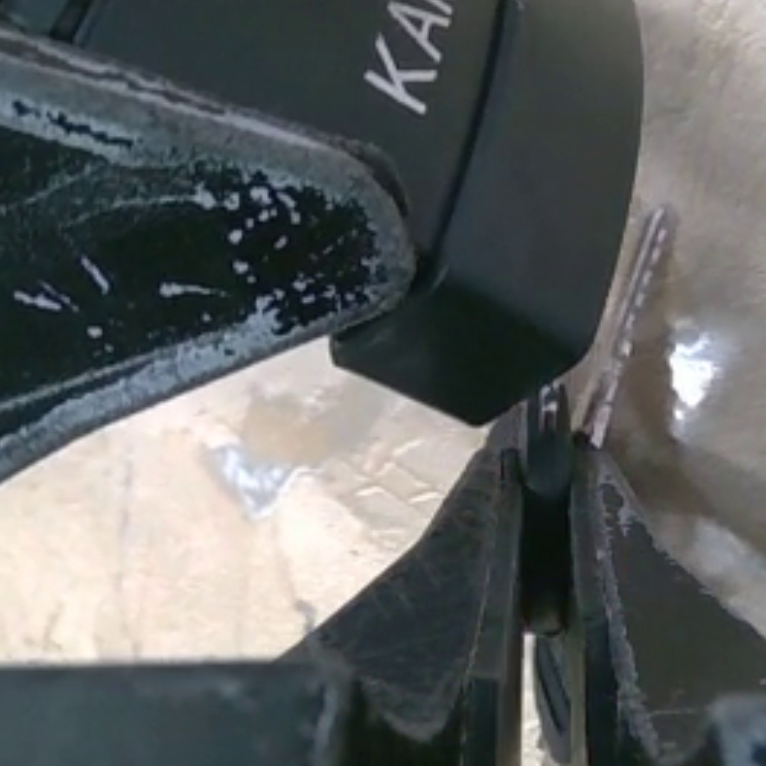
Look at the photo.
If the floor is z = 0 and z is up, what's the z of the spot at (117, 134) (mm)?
Its height is 102 mm.
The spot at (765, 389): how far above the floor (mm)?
Its height is 0 mm.
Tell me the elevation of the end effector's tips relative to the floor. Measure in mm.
The drop is 27 mm.
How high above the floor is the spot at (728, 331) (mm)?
It's 0 mm up.
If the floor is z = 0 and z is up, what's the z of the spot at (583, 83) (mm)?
It's 54 mm up.
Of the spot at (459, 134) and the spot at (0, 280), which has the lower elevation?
The spot at (459, 134) is lower.
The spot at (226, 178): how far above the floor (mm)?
Its height is 95 mm.
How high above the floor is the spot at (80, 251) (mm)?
Its height is 101 mm.
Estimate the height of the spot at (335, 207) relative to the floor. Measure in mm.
It's 88 mm up.
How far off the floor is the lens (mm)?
The camera is at 150 mm.
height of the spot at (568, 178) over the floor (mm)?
Its height is 59 mm.
